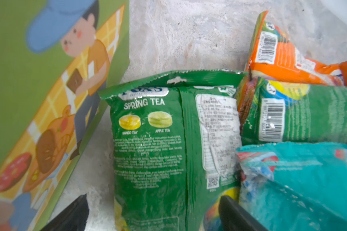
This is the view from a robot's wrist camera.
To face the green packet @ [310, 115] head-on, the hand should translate 142 mm to the right and 37 mm up.
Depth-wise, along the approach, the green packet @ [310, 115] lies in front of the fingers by 52 mm.
